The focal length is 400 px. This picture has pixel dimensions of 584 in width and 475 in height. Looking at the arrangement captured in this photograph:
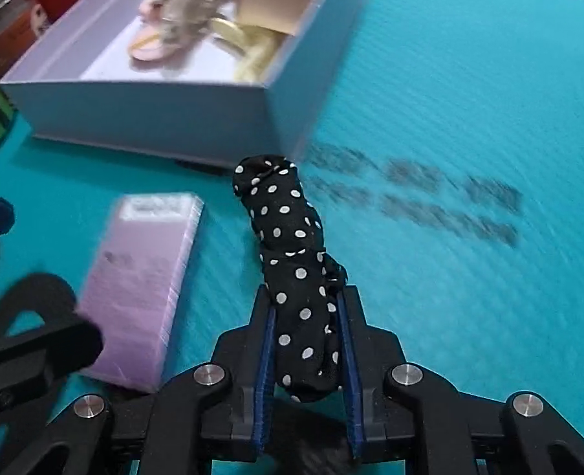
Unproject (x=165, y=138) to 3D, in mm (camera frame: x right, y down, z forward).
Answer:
(-69, -52, 203)

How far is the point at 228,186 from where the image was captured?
0.202 m

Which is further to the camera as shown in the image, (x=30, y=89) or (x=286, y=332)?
(x=30, y=89)

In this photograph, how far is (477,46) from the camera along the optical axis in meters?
0.224

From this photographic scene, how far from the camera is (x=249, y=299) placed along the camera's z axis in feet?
0.555

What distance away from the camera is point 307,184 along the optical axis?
0.194 m

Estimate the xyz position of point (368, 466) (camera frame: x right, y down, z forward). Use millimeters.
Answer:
(27, 85, 127)

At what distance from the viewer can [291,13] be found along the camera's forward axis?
0.213 metres

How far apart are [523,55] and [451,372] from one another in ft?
0.688

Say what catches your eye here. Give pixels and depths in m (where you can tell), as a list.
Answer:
- polka-dot hair tie (297, 262)
- open gift box (148, 113): 0.190 m

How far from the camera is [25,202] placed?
229mm

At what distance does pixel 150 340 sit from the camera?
14.9 cm

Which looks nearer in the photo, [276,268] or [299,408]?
[276,268]

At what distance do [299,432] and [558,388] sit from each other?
102mm

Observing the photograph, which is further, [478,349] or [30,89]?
[30,89]

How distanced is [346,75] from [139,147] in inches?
5.27

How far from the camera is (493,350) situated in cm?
13.8
